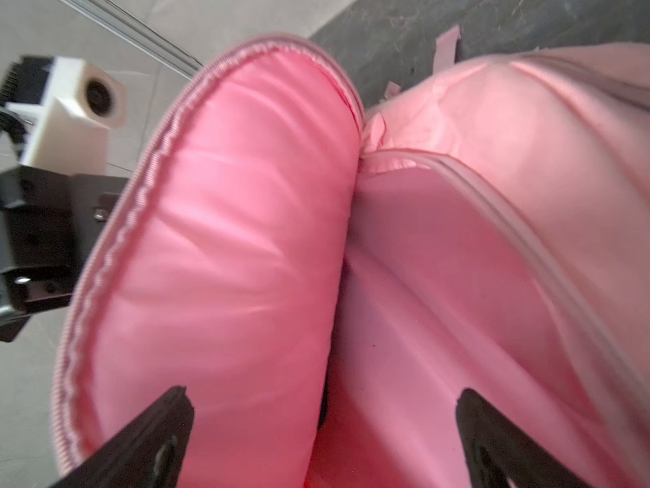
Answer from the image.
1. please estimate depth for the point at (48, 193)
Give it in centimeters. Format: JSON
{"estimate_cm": 14.1}
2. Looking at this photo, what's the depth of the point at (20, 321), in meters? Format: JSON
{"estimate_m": 0.158}
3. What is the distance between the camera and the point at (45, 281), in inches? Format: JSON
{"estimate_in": 5.4}
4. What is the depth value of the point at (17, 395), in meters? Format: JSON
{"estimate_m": 0.512}
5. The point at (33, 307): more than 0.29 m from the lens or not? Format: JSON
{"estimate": false}
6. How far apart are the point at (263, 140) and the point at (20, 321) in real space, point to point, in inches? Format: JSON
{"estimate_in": 6.8}
